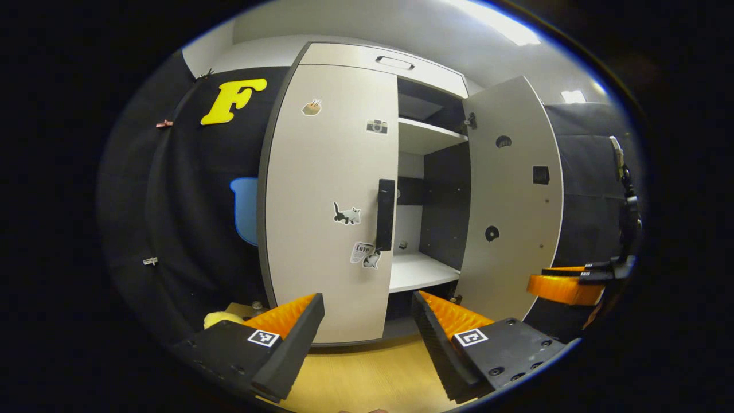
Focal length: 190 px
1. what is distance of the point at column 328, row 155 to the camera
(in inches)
12.9 inches or so.
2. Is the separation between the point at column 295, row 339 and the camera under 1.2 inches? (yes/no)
no
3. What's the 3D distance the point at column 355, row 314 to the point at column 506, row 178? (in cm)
They're about 49.5 centimetres apart.
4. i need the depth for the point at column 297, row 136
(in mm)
Close to 310 millimetres.
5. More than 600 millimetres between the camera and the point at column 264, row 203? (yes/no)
no
